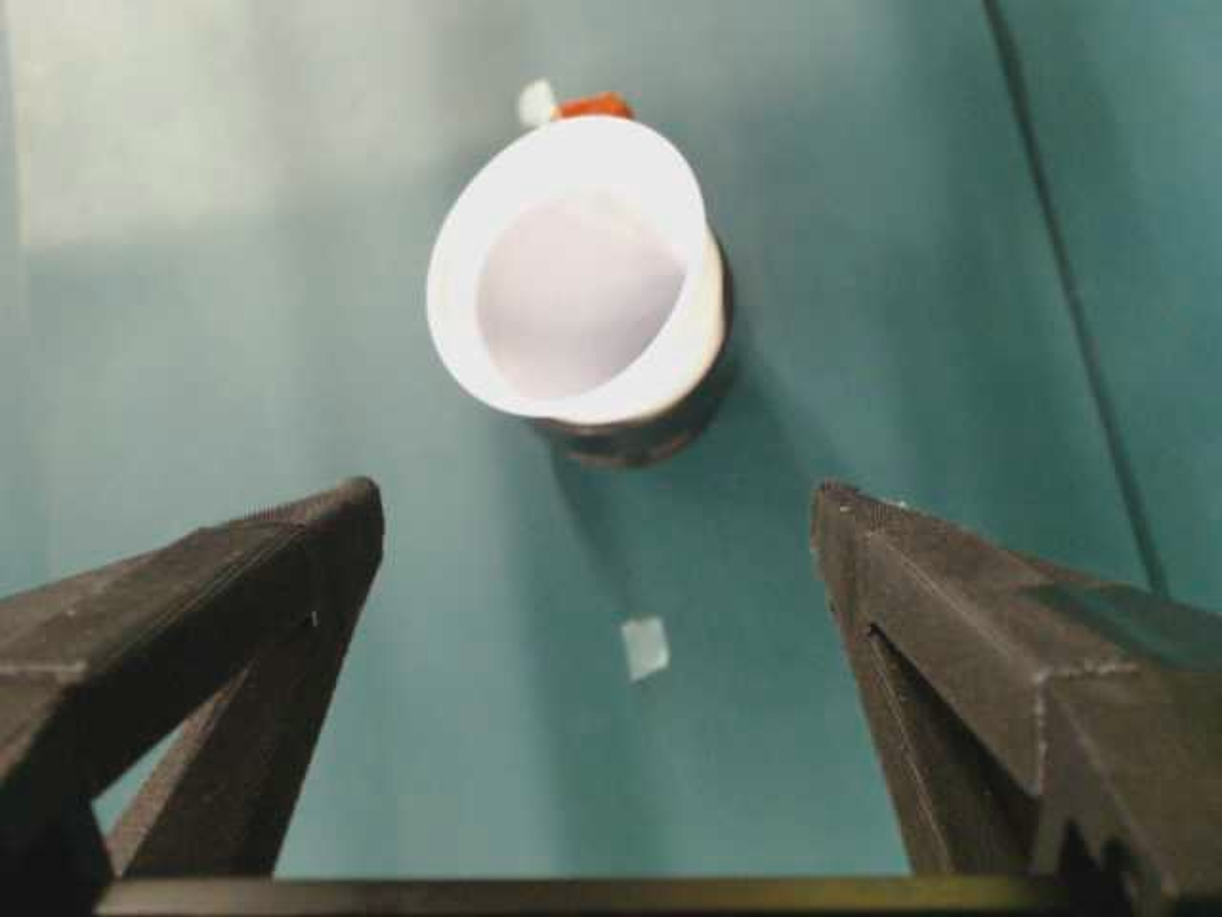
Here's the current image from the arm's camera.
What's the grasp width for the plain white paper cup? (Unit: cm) 7.6 cm
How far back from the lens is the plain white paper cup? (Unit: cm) 34.2 cm
